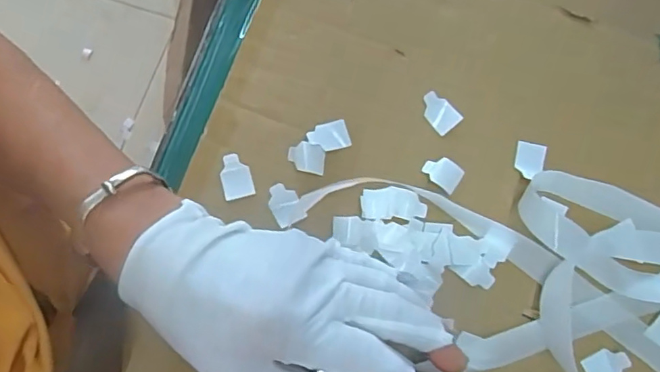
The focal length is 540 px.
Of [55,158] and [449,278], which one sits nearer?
[55,158]

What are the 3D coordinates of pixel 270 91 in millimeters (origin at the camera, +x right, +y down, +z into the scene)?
(-37, -60, 345)

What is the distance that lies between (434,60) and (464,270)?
13.5cm

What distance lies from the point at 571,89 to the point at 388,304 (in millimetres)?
193

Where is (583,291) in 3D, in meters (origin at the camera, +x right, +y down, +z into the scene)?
(0.147, 0.060, 0.310)

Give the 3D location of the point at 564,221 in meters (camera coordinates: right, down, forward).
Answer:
(0.131, 0.020, 0.300)

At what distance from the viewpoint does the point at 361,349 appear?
24.7cm

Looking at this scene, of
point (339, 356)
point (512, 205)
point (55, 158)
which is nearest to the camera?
point (339, 356)

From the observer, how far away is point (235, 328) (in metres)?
0.240

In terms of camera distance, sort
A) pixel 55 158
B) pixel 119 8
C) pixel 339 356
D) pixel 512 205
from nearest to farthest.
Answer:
pixel 339 356, pixel 55 158, pixel 512 205, pixel 119 8

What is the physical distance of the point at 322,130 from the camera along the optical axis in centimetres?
33.5

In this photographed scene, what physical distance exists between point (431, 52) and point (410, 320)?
0.179 m

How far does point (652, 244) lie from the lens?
30.2 centimetres

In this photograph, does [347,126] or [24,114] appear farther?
[347,126]

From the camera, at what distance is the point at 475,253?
0.319m

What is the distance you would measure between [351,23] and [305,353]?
0.706 ft

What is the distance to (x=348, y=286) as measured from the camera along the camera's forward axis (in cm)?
25.8

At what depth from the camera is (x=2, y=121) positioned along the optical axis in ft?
0.939

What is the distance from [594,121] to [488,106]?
68 millimetres

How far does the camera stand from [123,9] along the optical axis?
1.222m

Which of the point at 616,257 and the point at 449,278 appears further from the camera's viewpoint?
the point at 449,278

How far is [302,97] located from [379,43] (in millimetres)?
62

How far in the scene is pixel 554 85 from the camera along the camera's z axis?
0.344 m
